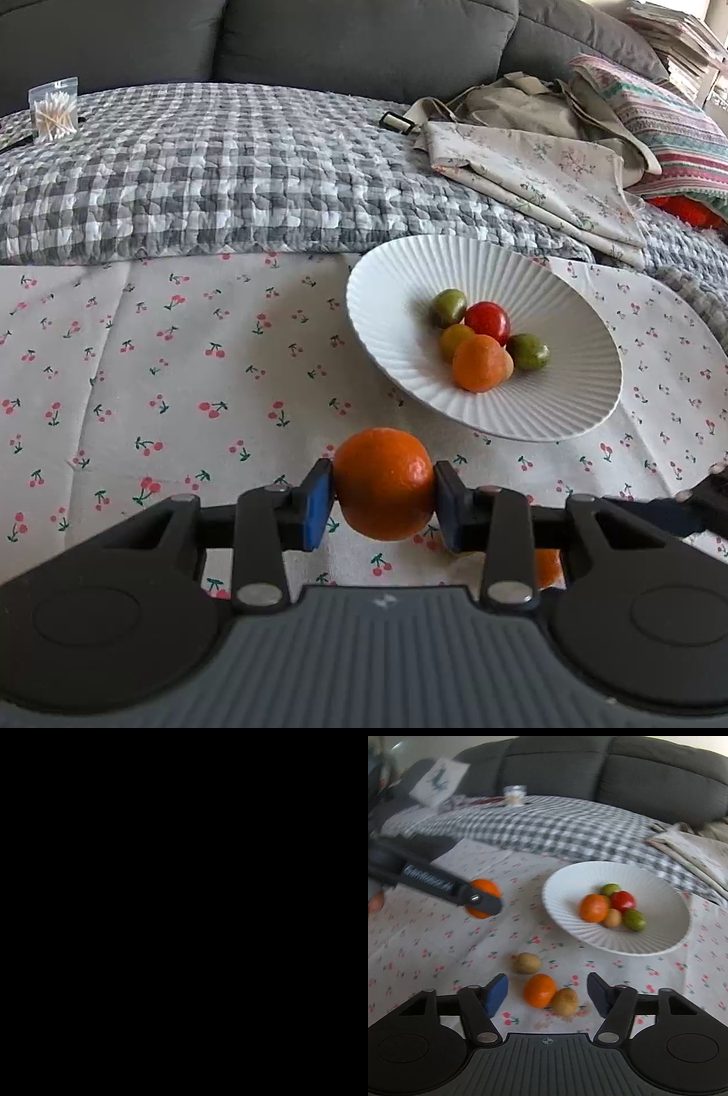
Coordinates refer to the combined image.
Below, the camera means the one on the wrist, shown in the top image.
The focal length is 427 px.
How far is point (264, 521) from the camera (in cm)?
8.4
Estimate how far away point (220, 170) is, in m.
0.34
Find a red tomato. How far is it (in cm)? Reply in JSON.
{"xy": [487, 323], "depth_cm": 30.7}
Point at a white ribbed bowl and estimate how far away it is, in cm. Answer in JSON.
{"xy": [561, 305], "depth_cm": 34.5}
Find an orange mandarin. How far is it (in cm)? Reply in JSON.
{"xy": [384, 483], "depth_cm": 12.8}
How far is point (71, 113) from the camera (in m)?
0.36
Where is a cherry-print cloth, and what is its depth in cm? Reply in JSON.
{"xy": [104, 357], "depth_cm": 25.3}
